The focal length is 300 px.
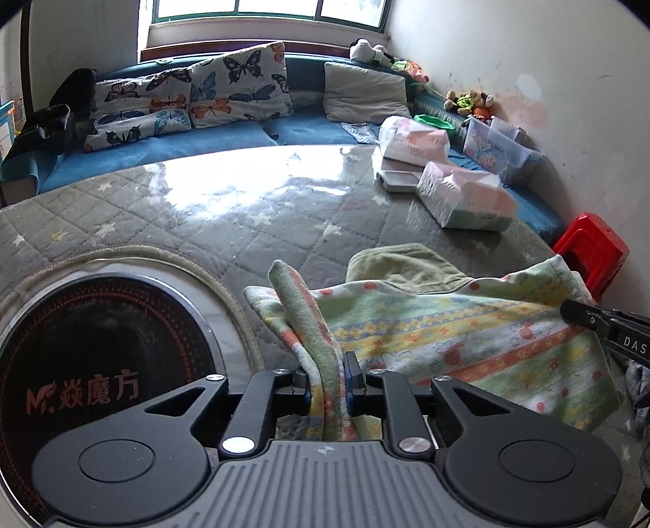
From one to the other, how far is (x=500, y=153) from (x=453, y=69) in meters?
0.925

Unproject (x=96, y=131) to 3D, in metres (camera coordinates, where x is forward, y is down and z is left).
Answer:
(1.045, -0.785, 1.178)

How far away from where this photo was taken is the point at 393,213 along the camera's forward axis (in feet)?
1.182

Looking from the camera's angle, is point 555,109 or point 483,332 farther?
point 555,109

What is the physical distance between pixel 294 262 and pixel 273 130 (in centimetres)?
136.0

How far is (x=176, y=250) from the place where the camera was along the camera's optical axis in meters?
0.260

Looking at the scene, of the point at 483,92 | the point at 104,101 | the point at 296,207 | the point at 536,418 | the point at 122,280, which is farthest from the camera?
the point at 483,92

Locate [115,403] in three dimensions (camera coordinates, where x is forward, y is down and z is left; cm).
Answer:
(16.0, 8.2, 14.8)

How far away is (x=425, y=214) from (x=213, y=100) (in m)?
1.528

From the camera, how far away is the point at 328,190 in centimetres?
37.2

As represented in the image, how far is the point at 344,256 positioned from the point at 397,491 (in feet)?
0.833

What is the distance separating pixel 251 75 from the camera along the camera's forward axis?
135.0 centimetres

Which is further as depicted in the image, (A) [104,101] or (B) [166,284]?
(A) [104,101]

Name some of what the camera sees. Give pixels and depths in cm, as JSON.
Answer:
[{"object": "blue sofa", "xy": [183, 142], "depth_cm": 114.9}, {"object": "grey quilted table", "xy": [244, 219], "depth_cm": 30.6}, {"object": "round black cooktop", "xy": [94, 366], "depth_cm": 17.2}, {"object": "pastel striped garment", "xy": [467, 341], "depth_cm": 20.5}, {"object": "small flat box", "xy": [400, 181], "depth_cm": 40.3}]

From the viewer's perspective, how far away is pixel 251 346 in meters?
0.205

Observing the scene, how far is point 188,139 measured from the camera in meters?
1.188

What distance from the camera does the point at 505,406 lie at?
0.071 metres

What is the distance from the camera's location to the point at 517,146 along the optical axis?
3.997 feet
